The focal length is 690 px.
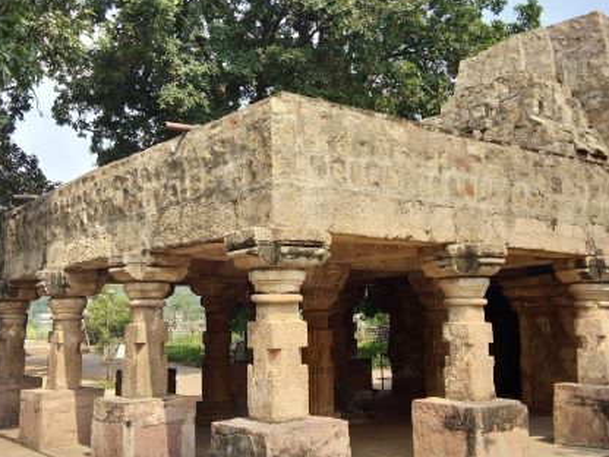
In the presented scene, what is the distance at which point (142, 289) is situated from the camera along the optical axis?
272 inches

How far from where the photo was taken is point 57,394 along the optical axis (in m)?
8.59

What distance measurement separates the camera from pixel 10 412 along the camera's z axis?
415 inches

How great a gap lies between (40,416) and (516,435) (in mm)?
5555

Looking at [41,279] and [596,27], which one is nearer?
[41,279]

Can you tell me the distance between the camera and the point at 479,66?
12.1 m

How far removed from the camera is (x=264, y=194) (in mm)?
5308

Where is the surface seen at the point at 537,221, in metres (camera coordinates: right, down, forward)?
(2.41, -0.07, 7.18)

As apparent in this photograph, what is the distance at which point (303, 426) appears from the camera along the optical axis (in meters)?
5.13

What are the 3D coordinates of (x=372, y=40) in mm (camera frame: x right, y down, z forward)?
(1725, -4770, 17401)

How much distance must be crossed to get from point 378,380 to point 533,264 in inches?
492

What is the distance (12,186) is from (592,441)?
17.6 metres

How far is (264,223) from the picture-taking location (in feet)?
17.4

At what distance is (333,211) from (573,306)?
163 inches

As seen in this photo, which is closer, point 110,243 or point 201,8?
point 110,243

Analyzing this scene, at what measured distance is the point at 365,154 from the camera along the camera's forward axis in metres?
5.84

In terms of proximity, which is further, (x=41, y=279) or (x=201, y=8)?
(x=201, y=8)

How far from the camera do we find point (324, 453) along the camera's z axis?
5.14 m

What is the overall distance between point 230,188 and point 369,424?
6167 mm

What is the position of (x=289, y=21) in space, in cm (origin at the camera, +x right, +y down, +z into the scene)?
(-43, -582, 1925)

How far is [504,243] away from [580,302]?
1855mm

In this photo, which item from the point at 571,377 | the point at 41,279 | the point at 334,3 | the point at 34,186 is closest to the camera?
the point at 41,279

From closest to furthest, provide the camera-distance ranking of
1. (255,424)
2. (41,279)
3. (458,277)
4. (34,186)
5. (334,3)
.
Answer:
(255,424)
(458,277)
(41,279)
(334,3)
(34,186)
